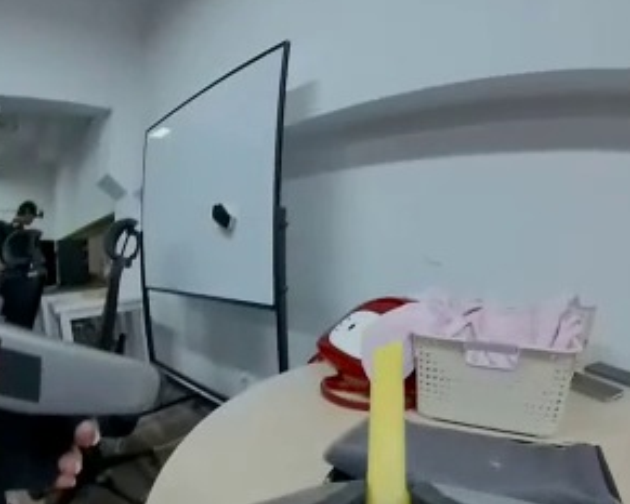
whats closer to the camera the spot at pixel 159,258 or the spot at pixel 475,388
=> spot at pixel 475,388
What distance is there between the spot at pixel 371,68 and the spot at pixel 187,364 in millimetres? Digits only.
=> 2085
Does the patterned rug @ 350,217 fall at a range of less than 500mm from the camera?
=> not found
